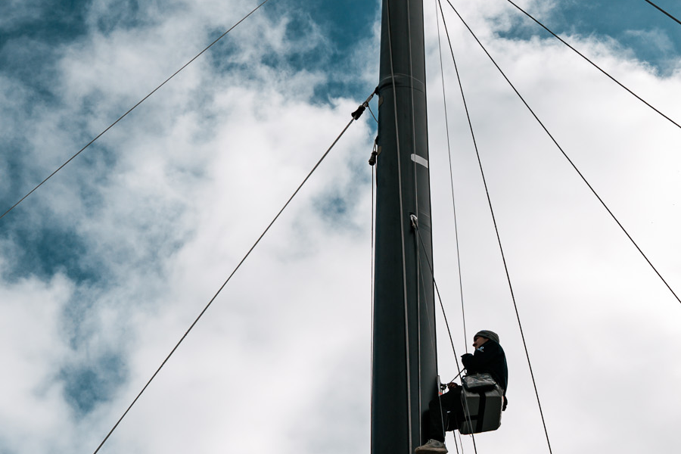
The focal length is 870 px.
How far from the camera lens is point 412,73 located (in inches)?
260

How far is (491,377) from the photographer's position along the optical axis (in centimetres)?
520

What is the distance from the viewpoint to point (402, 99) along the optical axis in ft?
21.0

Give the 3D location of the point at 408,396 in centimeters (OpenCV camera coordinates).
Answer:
(37, 92, 467)

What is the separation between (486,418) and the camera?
510 cm

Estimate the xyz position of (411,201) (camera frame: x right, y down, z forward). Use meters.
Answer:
(0.46, -0.16, 5.64)

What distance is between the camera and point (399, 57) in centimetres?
669

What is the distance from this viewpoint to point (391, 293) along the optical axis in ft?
16.8

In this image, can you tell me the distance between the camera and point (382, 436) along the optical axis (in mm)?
4618

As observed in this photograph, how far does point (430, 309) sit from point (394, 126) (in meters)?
1.58

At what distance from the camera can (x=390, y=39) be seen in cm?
680

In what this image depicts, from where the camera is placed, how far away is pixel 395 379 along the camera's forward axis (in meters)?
4.76

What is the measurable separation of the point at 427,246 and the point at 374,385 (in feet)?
3.55

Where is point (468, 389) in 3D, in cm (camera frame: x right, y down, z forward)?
(75, 95, 504)
